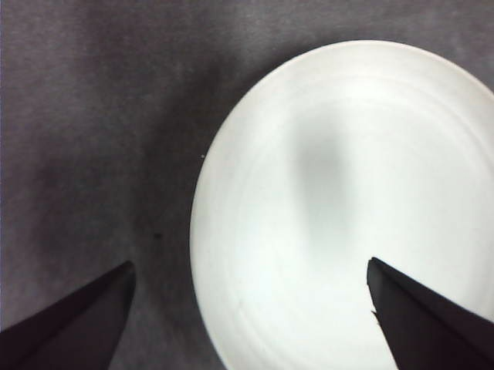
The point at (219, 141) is 24 millimeters above the tabletop.
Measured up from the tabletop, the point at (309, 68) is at 19 millimeters.
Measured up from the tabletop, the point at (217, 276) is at 16 millimeters.
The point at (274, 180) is 0 millimeters above the tabletop.
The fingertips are 68 millimeters off the tabletop.
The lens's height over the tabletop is 191 millimeters.
